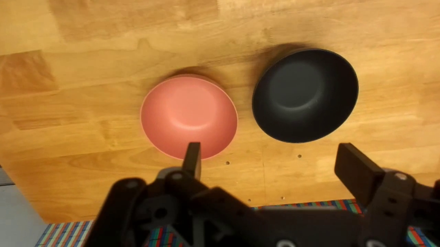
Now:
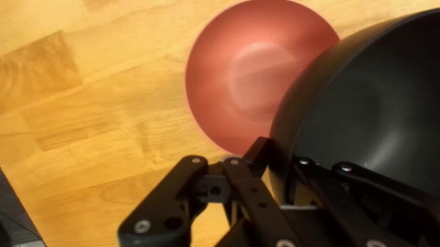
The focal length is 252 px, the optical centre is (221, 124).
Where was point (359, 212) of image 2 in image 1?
on the gripper
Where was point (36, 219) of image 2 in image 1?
[12, 175]
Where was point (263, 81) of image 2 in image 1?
[192, 108]
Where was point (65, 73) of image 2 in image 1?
[42, 80]
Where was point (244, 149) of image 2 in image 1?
[175, 150]
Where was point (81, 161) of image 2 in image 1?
[54, 139]
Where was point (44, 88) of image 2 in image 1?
[23, 87]
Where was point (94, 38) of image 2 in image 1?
[69, 61]
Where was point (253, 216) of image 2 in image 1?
on the gripper
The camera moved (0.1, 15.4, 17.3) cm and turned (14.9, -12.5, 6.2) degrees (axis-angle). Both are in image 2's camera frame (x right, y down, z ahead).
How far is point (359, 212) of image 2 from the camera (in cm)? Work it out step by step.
In image 1: it moves with the camera, so can't triangulate
Estimated depth ~ 8.4 cm
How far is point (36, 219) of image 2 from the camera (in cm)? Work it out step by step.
In image 1: (12, 175)
Lens distortion: small
Corrected for the turn = (12, 175) rotated by (-14.9, 12.5, -6.2) degrees = (87, 255)
Shift in x = 87 - 36 = 51 px
Pixels from centre = 87 - 221 = -134 px
Depth = (focal length * move right - pixels from centre * move ahead) / shift = (252 * 0.1 - (-134) * 17.3) / 51 = (25.2 - (-2318.2)) / 51 = 2343.4 / 51 = 45.9 cm
